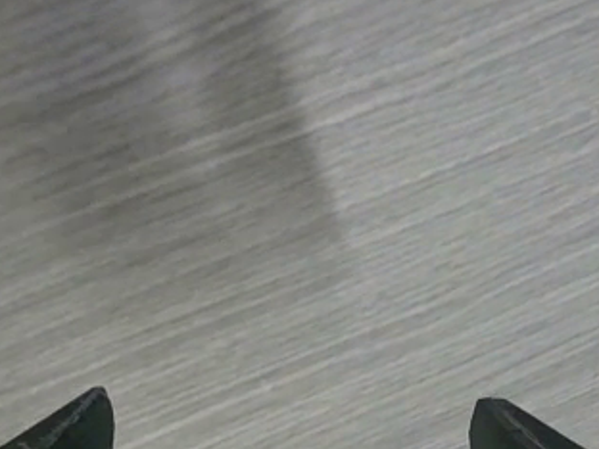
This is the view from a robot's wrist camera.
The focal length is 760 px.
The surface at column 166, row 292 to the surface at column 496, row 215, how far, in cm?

9.7cm

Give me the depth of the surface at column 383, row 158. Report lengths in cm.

20.7cm

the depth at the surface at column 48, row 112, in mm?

188mm

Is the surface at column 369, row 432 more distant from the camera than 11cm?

yes

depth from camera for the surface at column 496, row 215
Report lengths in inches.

8.6in

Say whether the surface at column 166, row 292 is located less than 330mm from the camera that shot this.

yes

